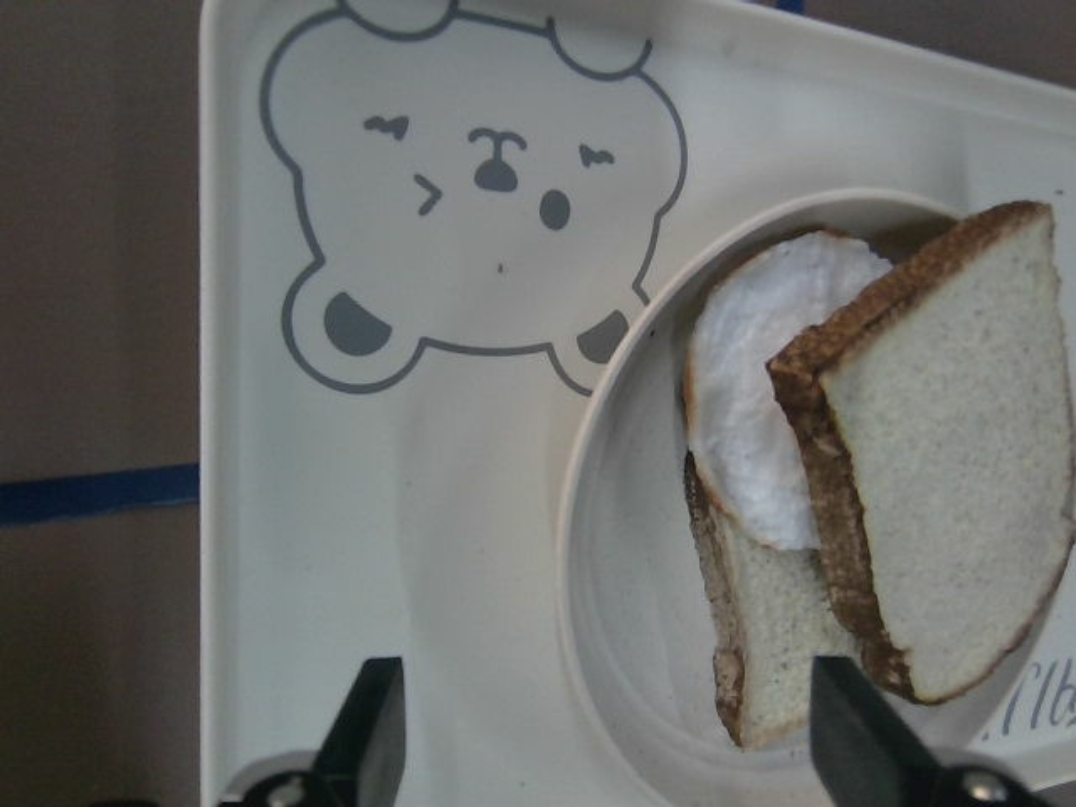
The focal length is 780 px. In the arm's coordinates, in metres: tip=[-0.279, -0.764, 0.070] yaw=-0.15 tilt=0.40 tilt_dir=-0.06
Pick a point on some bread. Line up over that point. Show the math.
Bread: at (925, 402)
Going straight down, the gripper lands at: (500, 596)
Gap right in the picture ≈ 0.107 m
Gap up in the picture ≈ 0.052 m
Picture right, in the arm's axes = (cos(yaw), sin(yaw)) = (cos(-0.15), sin(-0.15)) = (0.989, -0.149)
Picture up, in the arm's axes = (-sin(yaw), cos(yaw)) = (0.149, 0.989)
Move = gap right * picture right + gap up * picture up = 0.107 * (0.989, -0.149) + 0.052 * (0.149, 0.989) = (0.114, 0.035) m
Goal = tip + move = (-0.279, -0.764) + (0.114, 0.035) = (-0.165, -0.729) m
Length of the move = sqrt(0.114^2 + 0.035^2) = 0.119 m
Lined up before the move (within 0.02 m)? 0.119 >= 0.02, so no
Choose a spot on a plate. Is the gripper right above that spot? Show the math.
Plate: at (636, 629)
Going straight down, the gripper lands at: (500, 596)
Gap right in the picture ≈ 0.043 m
Gap up in the picture ≈ -0.017 m
Picture right, in the arm's axes = (cos(yaw), sin(yaw)) = (cos(-0.15), sin(-0.15)) = (0.989, -0.149)
Picture up, in the arm's axes = (-sin(yaw), cos(yaw)) = (0.149, 0.989)
Move = gap right * picture right + gap up * picture up = 0.043 * (0.989, -0.149) + (-0.017) * (0.149, 0.989) = (0.040, -0.023) m
Goal = tip + move = (-0.279, -0.764) + (0.040, -0.023) = (-0.239, -0.787) m
Length of the move = sqrt(0.040^2 + (-0.023)^2) = 0.046 m
Lined up (within 0.02 m)? 0.046 >= 0.02, so no
